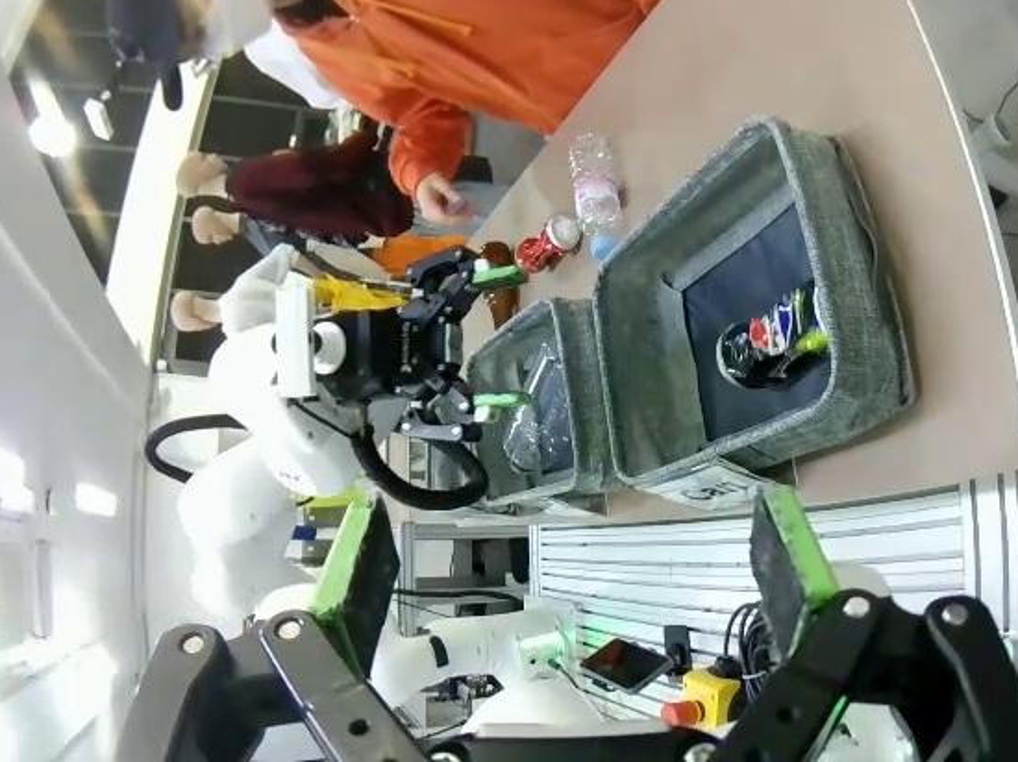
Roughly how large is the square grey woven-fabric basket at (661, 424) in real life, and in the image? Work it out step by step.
Physical span ≈ 23.8 cm
Edge pixels: (701, 168), (775, 462)
Apparent span = √((775 − 701)² + (462 − 168)²) = 303 px
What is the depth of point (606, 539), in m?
1.052
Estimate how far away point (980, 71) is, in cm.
113.9
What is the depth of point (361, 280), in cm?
295.1
